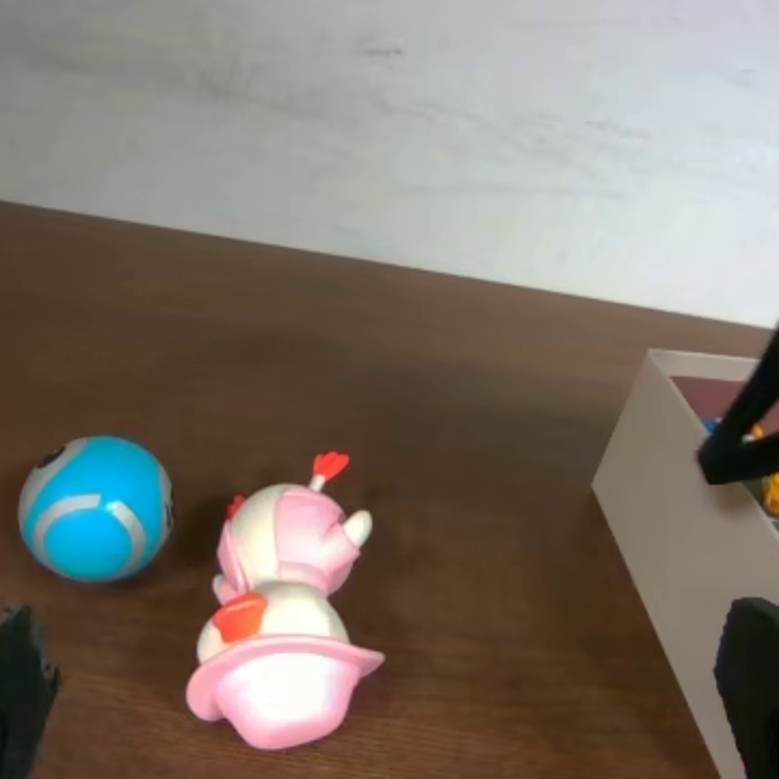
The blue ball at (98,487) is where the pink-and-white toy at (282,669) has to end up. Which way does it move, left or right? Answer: Left.
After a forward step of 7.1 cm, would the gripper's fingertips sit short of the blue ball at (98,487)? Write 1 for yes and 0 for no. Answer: 1
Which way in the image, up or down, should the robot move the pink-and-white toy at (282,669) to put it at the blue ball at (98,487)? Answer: Up.
